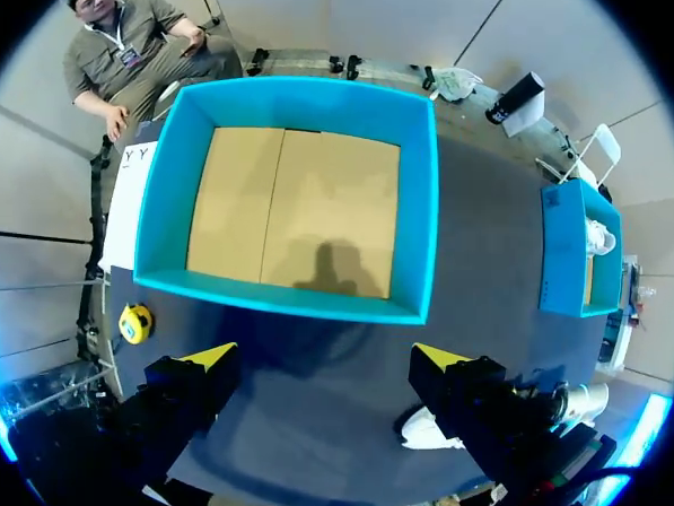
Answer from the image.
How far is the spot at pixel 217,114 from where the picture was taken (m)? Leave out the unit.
0.330
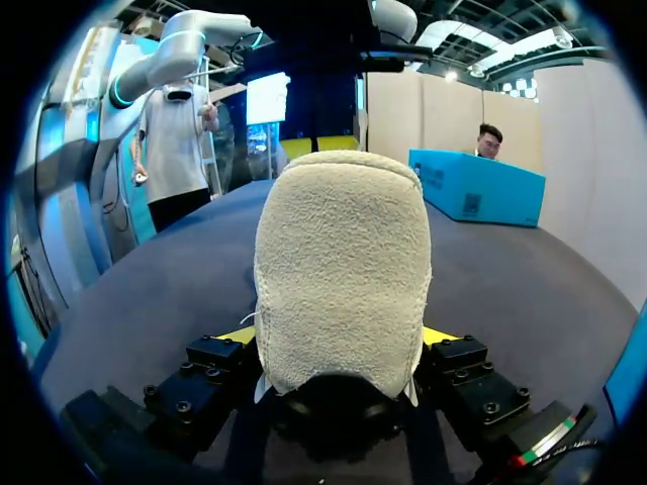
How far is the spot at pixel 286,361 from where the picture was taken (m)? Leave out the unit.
0.064
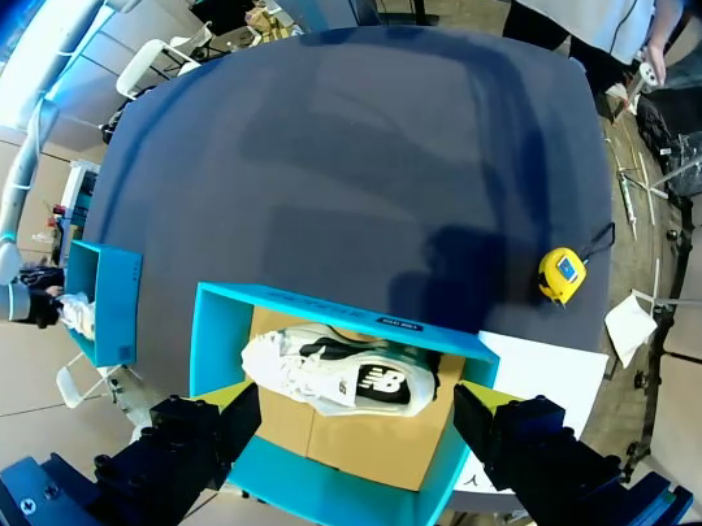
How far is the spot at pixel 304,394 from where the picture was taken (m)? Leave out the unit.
0.319
